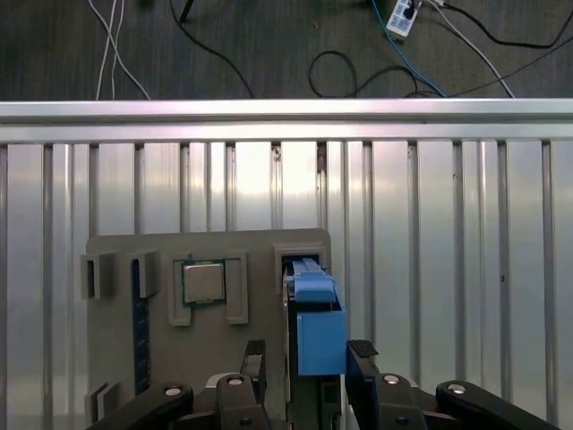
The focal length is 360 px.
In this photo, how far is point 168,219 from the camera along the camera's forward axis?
0.308 metres

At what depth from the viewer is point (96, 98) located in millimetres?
1152

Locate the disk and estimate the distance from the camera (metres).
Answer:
[314,314], 0.149 metres

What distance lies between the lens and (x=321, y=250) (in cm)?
26.9

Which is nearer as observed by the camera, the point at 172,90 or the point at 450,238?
the point at 450,238

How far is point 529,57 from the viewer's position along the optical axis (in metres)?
1.171

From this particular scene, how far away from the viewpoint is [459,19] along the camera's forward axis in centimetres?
116.8

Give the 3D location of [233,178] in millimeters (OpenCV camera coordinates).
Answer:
(-45, -35, 313)

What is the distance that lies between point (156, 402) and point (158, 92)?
1.206 m

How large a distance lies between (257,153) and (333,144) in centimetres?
6.7

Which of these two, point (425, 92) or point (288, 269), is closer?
point (288, 269)

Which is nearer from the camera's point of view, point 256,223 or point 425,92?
point 256,223

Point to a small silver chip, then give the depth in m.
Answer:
[203, 282], 0.289 m

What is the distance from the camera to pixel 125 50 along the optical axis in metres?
1.152

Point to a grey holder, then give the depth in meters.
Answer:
(207,350), 0.297 meters

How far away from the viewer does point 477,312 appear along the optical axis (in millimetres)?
309

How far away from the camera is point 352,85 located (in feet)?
3.793

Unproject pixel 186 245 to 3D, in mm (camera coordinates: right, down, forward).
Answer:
(-82, 22, 299)

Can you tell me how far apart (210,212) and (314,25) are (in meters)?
1.063

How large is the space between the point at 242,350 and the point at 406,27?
47.26 inches
